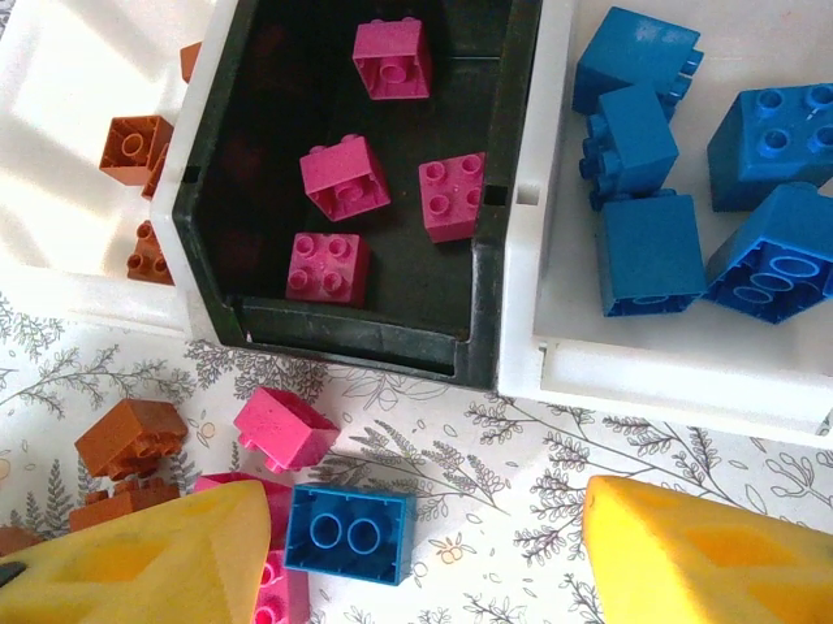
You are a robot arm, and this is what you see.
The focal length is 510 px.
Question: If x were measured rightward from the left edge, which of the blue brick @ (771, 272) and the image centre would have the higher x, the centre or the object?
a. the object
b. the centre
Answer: a. the object

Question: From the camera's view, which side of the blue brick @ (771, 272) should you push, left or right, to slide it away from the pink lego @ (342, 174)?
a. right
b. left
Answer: b. left

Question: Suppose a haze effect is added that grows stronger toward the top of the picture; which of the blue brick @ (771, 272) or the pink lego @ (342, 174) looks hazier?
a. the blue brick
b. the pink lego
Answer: b. the pink lego

